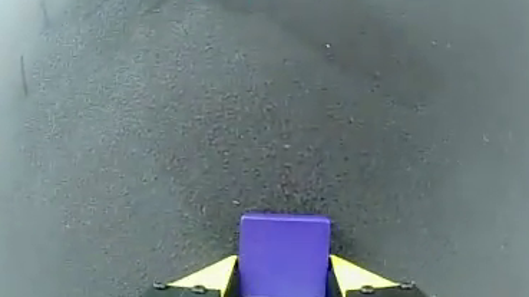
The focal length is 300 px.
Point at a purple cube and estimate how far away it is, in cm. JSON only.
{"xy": [283, 246], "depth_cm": 9.5}
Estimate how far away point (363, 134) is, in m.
0.134
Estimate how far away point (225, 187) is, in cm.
13.3
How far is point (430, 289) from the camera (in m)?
0.116
